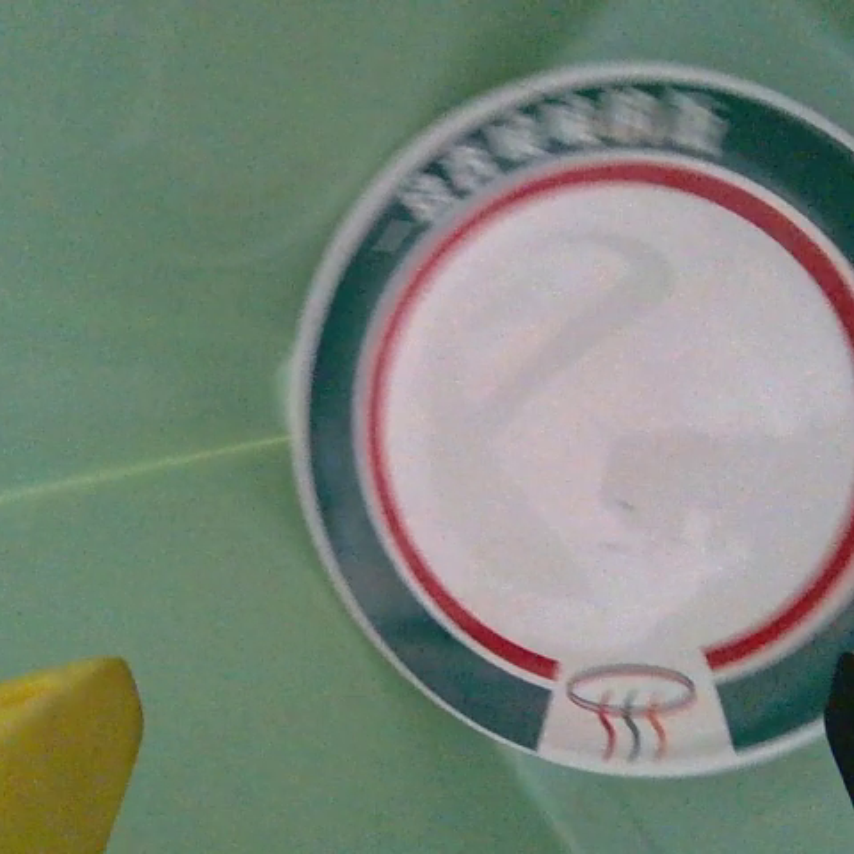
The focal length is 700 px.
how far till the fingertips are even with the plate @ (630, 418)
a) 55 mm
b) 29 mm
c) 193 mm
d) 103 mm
d) 103 mm
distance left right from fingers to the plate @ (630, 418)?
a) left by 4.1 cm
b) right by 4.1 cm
b) right by 4.1 cm
